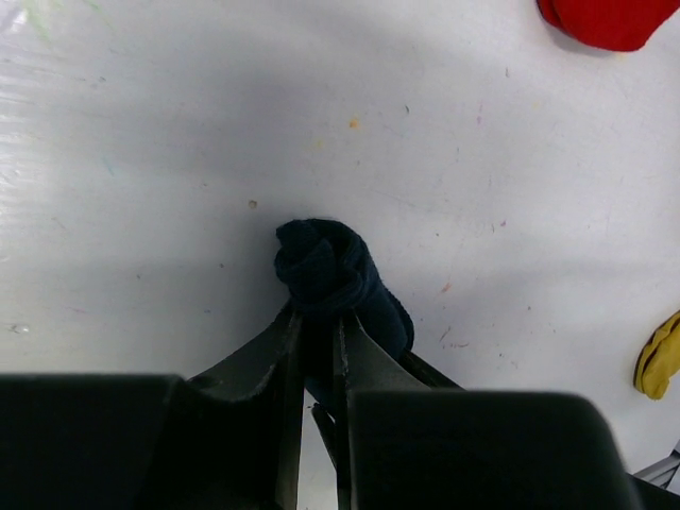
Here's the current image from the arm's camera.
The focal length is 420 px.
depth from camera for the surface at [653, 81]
0.210 meters

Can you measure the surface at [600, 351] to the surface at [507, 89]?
0.233 meters

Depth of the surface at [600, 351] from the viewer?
0.306 meters

